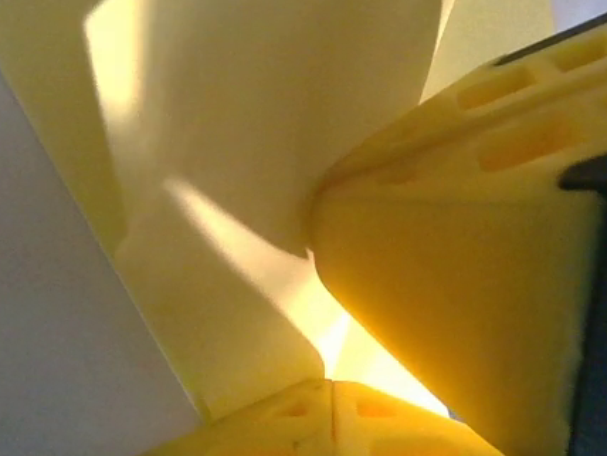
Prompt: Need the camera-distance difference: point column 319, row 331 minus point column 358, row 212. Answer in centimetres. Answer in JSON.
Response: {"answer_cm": 2.3}

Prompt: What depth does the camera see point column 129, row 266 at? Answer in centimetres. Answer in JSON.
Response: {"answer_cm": 7.3}

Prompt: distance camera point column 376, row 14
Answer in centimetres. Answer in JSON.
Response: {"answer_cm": 8.8}

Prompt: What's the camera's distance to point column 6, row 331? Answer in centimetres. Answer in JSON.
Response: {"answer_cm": 6.6}

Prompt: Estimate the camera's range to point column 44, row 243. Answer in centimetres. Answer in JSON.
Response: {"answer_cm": 6.7}

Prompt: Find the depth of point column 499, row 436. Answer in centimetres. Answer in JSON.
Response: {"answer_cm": 6.3}

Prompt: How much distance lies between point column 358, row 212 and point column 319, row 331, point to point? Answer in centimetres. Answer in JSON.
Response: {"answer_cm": 3.0}

